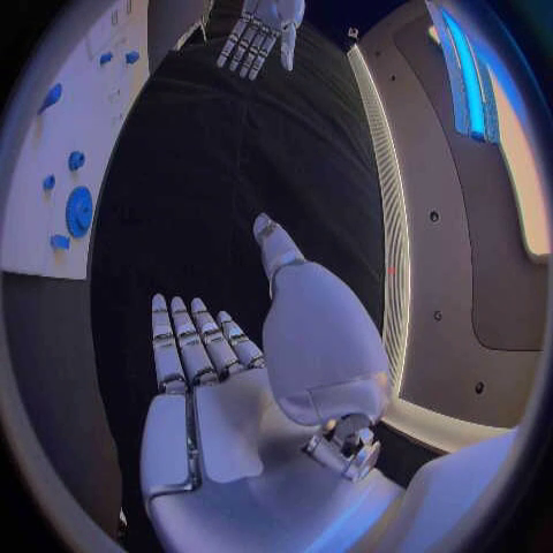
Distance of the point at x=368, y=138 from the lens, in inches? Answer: Its depth is about 42.5 inches.
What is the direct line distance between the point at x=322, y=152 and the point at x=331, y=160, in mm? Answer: roughly 77 millimeters
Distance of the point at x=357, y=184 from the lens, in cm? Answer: 93.8 centimeters.
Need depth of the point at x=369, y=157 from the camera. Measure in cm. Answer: 104.8 centimeters or so.
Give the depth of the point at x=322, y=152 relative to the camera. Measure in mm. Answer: Its depth is about 817 millimeters.
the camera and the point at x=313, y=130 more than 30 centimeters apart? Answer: Yes
